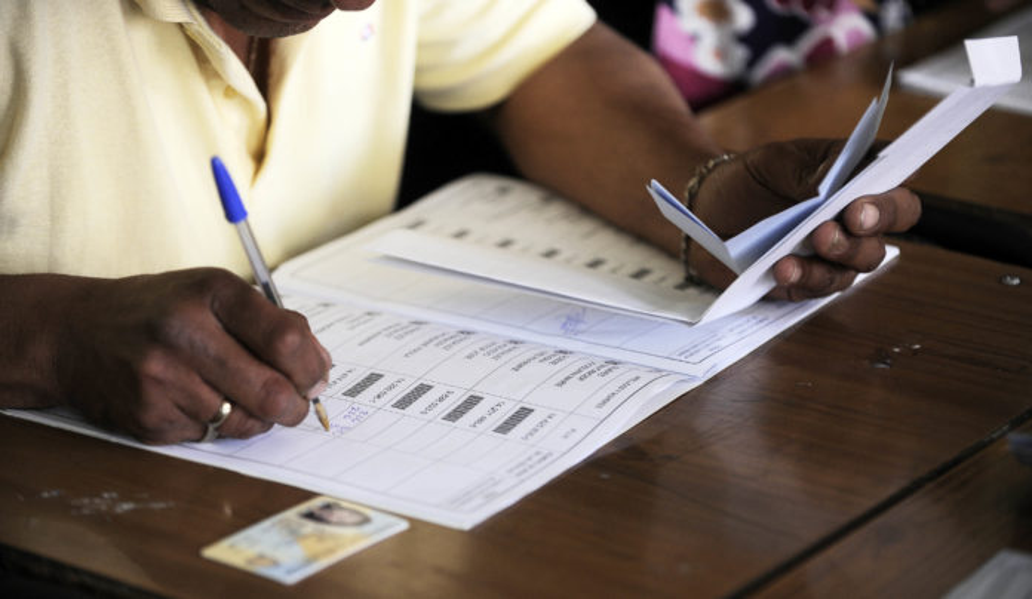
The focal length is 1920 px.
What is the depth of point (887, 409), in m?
0.736
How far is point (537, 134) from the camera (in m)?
1.015
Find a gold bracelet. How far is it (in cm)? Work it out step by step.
Location: (688, 203)
Edge pixels: (685, 280), (709, 159)
Size in the image = √((709 - 685)² + (280 - 159)²) = 123 px
Physical size ≈ 5.8 cm
Distance = focal length · physical size / size in the image = 1920 · 5.8 / 123 = 90.5 cm
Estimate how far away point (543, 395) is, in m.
0.747
